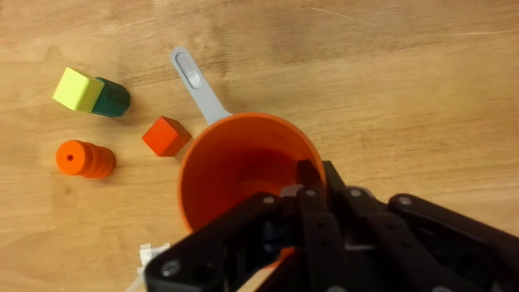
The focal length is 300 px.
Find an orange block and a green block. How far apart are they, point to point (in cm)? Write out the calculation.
Orange block: at (166, 136), depth: about 30.0 cm
Green block: at (112, 98), depth: about 31.7 cm
Difference in the image plane: about 7.6 cm
Depth difference = 31.7 - 30.0 = 1.7 cm
Distance = sqrt(difference in the image plane^2 + depth difference^2) = sqrt(7.6^2 + 1.7^2) = 7.8 cm
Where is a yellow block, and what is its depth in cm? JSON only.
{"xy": [78, 90], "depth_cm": 28.2}
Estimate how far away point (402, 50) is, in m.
0.30
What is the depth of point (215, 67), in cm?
32.9
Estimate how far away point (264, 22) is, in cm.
32.1
